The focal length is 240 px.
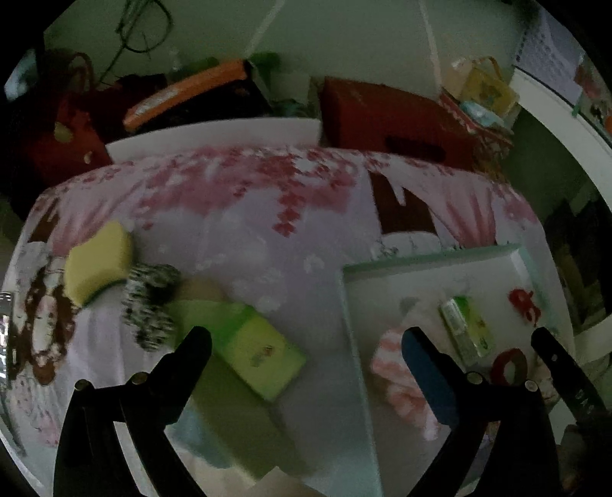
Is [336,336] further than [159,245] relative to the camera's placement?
No

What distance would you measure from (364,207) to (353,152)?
0.409 feet

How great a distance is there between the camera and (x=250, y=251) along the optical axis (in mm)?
231

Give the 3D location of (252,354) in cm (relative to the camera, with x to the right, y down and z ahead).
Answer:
(-3.7, 6.4, 15.5)

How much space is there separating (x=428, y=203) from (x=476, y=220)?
8.8cm

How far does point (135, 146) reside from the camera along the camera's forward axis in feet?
0.994

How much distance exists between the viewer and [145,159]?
305mm

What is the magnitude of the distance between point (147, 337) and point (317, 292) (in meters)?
0.154

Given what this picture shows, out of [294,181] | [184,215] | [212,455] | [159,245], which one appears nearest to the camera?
[212,455]

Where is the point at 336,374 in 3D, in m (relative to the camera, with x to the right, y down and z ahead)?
(0.025, 0.092, 0.178)

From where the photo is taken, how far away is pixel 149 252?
219 mm

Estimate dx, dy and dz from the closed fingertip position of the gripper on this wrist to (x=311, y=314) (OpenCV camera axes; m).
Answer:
(0.006, 0.010, 0.073)

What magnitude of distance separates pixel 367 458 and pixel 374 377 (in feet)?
0.248

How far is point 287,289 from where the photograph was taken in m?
0.214

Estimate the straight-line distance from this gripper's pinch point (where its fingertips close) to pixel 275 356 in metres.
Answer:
0.048

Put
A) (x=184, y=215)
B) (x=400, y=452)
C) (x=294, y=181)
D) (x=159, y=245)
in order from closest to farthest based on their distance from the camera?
(x=400, y=452), (x=159, y=245), (x=184, y=215), (x=294, y=181)

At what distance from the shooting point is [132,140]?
0.956 feet

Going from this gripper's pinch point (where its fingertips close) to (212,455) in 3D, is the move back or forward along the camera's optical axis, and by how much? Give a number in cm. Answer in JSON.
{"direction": "back", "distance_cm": 2.7}

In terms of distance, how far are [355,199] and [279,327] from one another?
17.9cm

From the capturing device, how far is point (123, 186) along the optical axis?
26.9 cm

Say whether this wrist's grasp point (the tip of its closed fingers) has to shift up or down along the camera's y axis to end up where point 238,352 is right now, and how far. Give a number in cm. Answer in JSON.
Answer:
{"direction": "down", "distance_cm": 2.8}

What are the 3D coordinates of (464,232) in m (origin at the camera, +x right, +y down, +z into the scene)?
(0.218, -0.042, 0.268)

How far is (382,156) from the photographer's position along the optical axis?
1.110 ft

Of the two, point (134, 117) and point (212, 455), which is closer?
point (212, 455)

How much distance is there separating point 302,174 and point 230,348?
23.2 centimetres

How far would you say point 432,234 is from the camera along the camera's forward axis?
0.262 meters
